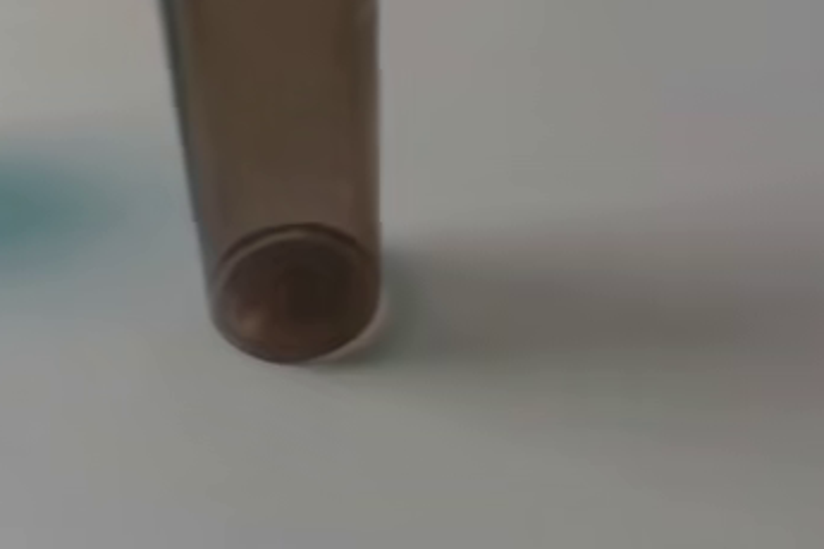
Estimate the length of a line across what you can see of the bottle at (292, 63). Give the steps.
True size ≈ 5.8 cm
Edge pixels: (171, 64), (377, 63)
Size in pixels = √((377 - 171)² + (64 - 63)²) = 206 px
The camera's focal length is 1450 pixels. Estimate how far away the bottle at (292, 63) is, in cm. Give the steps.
Distance = focal length × true size / size in pixels = 1450 × 5.8 / 206 = 40.8 cm
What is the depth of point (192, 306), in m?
0.510
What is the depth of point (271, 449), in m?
0.468
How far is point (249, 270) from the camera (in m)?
0.459
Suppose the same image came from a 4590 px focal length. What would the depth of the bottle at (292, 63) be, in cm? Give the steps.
Distance = focal length × true size / size in pixels = 4590 × 5.8 / 206 = 129.2 cm
